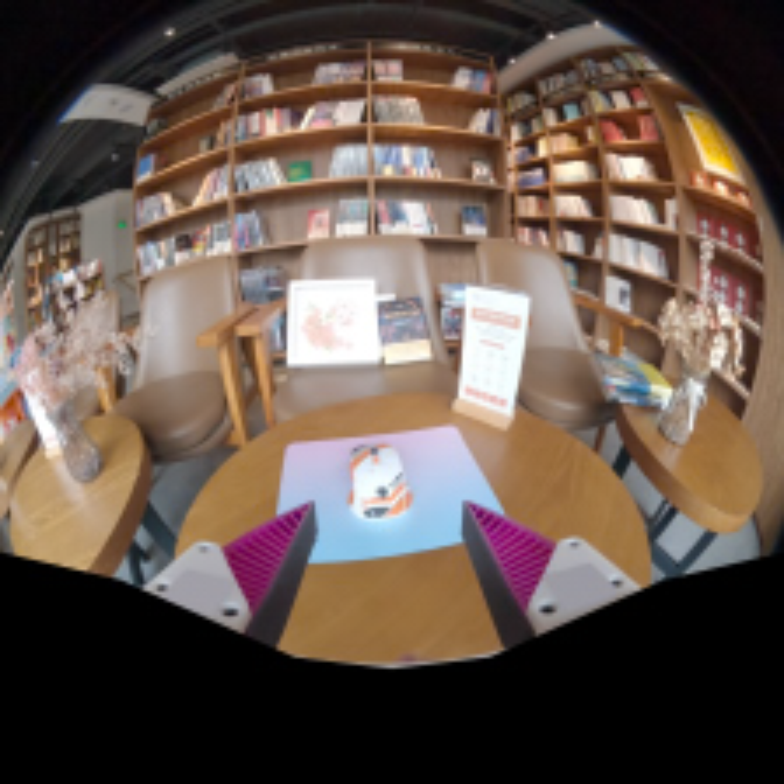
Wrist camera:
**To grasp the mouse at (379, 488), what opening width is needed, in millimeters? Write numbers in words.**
fifty-seven millimetres

